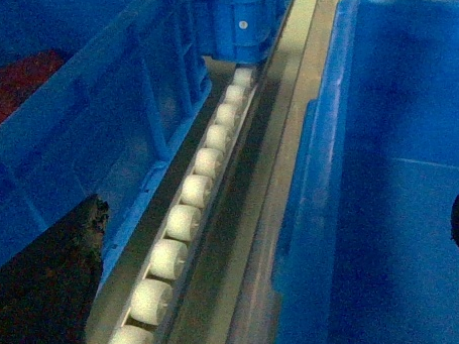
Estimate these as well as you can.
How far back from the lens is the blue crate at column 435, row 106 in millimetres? approx. 340 mm
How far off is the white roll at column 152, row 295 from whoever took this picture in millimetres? approx. 319 mm
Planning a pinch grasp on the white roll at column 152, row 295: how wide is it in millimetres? approx. 28 mm
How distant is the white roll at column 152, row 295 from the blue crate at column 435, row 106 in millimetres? approx. 274 mm
